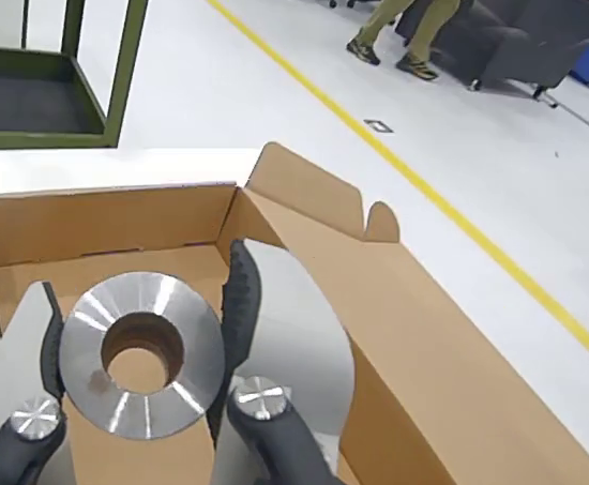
[request] Tell me the distance from the viewpoint to the surface at (332, 202). I need it in cm.
[reply] 55cm
[request] So how far away from us is the surface at (442, 298) in this picture in cm?
[reply] 57cm
[request] distance camera the surface at (147, 88)
I need it in cm.
[reply] 204cm
[request] Calculate the distance from the surface at (332, 202) to the surface at (147, 88). I need it in cm.
[reply] 172cm
